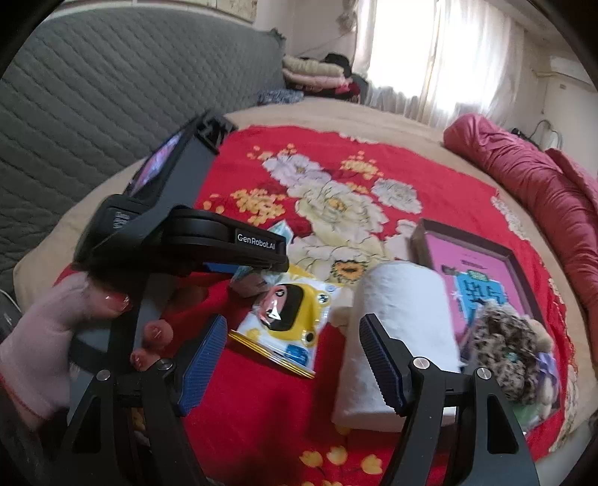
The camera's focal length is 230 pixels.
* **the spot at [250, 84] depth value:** 40.1 inches
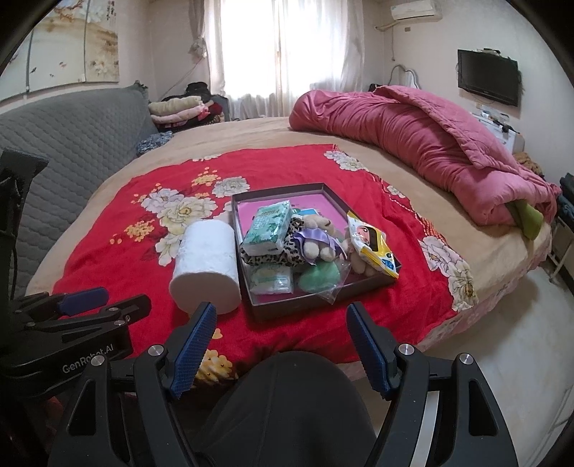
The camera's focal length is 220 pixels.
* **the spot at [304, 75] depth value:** 92.1 inches
